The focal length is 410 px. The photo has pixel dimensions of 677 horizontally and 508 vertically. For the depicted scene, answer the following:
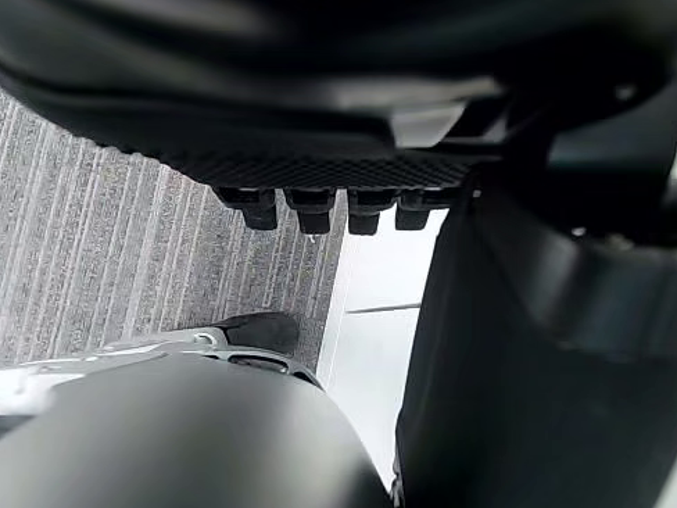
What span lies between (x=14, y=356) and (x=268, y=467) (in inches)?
25.14

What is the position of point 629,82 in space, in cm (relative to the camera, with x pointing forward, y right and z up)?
(4.7, 3.1, 1.8)

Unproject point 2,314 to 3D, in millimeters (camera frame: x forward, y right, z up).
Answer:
(541, -447, -80)

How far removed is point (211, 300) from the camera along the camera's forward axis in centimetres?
60.4

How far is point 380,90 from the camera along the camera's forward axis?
2.02 inches

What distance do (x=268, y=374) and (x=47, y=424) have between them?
0.043 metres

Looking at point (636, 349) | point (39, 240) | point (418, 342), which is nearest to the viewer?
point (636, 349)

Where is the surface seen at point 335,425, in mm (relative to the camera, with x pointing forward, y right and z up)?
(85, -1, -37)

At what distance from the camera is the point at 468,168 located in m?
0.062

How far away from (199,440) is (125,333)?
579mm

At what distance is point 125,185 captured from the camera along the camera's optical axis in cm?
59.5

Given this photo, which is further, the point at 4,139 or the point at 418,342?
the point at 4,139

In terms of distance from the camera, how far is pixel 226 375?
0.091m

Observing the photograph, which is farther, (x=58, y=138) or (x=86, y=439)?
(x=58, y=138)

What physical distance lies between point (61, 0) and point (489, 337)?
0.059 meters

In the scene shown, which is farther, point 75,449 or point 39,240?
point 39,240

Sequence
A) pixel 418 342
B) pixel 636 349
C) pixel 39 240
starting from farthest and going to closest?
pixel 39 240
pixel 418 342
pixel 636 349

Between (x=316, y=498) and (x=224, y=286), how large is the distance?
1.873 feet

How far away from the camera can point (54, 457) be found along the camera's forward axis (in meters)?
0.062

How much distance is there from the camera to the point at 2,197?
0.558m

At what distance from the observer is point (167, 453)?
6.5cm

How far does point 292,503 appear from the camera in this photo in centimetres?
6.1

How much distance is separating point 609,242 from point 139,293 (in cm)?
62.6
